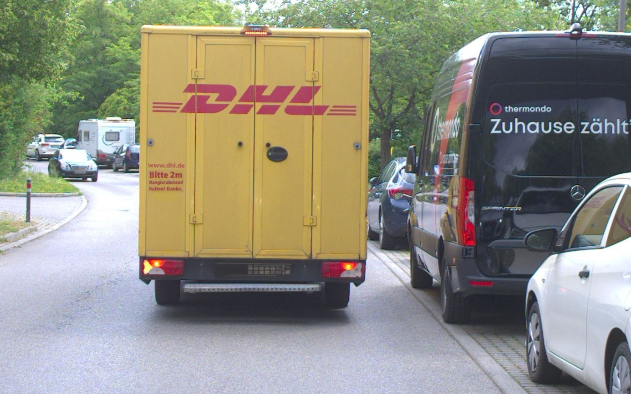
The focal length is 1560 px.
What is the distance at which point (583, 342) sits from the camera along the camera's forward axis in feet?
30.3

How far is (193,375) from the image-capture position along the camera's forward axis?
10924 mm

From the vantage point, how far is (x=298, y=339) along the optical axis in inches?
523

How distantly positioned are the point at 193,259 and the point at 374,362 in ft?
8.70

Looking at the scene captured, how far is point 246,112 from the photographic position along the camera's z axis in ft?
45.1

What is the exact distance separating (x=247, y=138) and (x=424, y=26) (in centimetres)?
2193

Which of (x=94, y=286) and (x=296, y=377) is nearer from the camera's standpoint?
(x=296, y=377)

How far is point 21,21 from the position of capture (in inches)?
990

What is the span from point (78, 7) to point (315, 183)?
1338 cm

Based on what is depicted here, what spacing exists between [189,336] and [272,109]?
213 cm

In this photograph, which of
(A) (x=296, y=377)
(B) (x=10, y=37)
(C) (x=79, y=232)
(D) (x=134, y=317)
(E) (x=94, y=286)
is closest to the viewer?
(A) (x=296, y=377)

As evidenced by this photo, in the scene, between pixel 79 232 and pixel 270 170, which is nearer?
pixel 270 170

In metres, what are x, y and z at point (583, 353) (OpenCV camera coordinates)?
(1.59, 0.93, 9.27)

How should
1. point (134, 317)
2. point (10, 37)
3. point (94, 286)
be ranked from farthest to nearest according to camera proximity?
point (10, 37) > point (94, 286) > point (134, 317)

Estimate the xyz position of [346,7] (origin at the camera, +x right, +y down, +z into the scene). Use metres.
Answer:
(0.73, -4.51, 37.23)

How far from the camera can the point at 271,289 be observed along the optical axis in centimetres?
1542

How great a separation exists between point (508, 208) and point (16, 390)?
4634mm

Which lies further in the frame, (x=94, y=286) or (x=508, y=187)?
(x=94, y=286)

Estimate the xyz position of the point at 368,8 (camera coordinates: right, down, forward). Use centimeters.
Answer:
(124, -434, 3603)

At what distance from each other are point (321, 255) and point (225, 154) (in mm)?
1234

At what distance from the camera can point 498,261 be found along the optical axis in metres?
12.9

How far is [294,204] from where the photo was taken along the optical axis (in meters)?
13.9

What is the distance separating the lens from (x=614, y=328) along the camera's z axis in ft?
27.8
